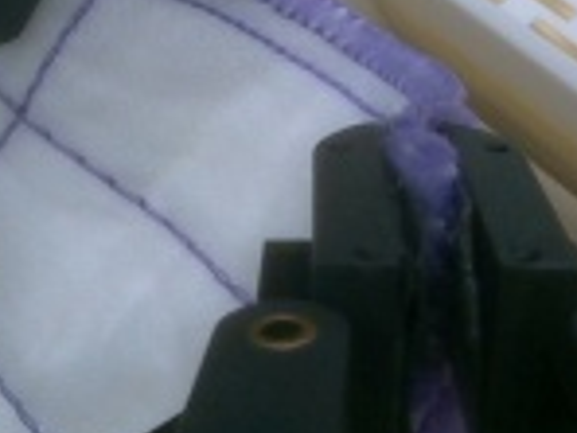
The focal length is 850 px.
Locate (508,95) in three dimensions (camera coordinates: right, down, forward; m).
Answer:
(0.053, -0.029, 0.201)

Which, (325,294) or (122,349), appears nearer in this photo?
(325,294)

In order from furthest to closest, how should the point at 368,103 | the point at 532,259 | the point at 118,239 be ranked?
the point at 118,239, the point at 368,103, the point at 532,259

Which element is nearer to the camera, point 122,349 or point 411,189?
point 411,189

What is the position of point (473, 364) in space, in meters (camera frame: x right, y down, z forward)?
(0.017, 0.014, 0.079)

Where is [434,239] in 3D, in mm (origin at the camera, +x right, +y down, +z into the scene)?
(15, 2, 90)

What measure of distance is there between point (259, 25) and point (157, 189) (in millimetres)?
29

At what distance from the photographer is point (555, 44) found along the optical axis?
202 mm

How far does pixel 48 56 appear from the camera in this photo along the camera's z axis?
0.123 m

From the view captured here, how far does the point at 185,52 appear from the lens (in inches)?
4.46

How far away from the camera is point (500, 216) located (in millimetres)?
80

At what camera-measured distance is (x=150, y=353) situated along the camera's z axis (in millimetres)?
124

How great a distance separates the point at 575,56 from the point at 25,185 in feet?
0.436

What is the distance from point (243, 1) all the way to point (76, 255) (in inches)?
1.87

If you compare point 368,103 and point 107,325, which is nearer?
point 368,103

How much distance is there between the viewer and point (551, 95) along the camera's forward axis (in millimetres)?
189

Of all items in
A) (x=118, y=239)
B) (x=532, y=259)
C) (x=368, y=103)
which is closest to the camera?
(x=532, y=259)

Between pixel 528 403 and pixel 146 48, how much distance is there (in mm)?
69

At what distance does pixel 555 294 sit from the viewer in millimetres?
73

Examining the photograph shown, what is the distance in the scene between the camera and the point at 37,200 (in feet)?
0.434

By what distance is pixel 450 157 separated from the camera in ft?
0.303

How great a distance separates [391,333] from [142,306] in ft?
0.185

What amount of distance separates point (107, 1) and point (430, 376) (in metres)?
0.066
